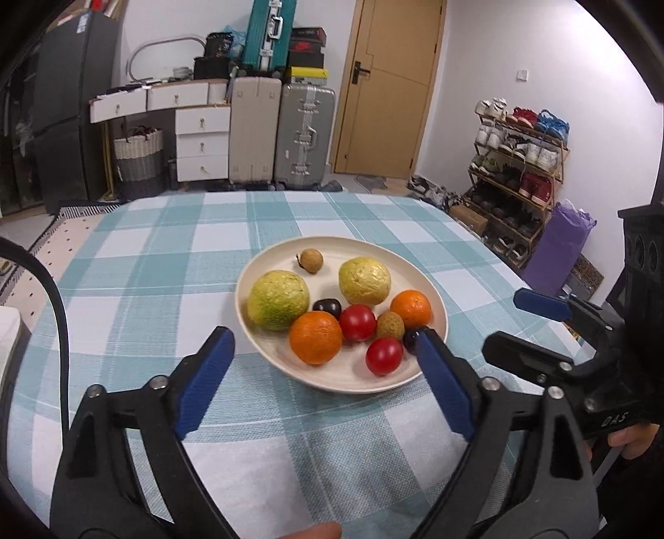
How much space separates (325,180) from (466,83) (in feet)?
5.116

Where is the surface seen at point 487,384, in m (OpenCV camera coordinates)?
(0.051, 0.039, 0.061)

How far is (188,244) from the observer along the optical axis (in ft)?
0.963

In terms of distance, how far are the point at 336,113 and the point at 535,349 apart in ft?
7.168

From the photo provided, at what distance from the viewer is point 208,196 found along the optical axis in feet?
1.383

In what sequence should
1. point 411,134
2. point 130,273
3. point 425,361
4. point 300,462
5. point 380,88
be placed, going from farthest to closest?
point 411,134 → point 380,88 → point 130,273 → point 300,462 → point 425,361

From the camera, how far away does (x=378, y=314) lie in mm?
242

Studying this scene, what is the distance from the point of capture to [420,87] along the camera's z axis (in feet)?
6.157

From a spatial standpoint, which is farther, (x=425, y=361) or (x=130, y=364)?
(x=130, y=364)

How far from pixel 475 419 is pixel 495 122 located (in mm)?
1857

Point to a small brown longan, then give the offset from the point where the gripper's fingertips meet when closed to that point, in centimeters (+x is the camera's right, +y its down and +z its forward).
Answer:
(311,260), offset (-1.4, -3.4, 13.8)

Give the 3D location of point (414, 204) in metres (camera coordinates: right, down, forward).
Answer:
(0.199, -0.122, 0.537)

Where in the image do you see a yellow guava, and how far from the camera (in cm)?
[364, 281], 21.9 cm

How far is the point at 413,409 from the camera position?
164mm

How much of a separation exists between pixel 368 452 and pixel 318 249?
220 millimetres

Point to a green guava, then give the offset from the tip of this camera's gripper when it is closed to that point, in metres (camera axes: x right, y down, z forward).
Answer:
(278, 299), offset (-0.034, -0.005, 0.052)

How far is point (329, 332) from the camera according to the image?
0.175 meters

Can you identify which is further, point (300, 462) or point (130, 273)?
point (130, 273)

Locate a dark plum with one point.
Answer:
[327,308]

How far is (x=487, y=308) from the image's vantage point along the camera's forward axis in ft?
0.902

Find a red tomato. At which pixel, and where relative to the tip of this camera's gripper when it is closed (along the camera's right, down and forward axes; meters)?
[358, 322], offset (0.027, 0.016, 0.068)

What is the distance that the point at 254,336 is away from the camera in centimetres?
18.1
